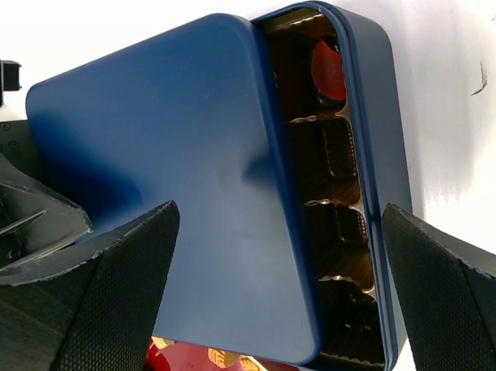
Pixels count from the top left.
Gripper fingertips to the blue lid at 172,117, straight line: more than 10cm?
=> no
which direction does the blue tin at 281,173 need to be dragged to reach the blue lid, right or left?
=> left
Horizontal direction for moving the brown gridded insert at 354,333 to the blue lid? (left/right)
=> left
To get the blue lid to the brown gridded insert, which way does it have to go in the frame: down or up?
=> down
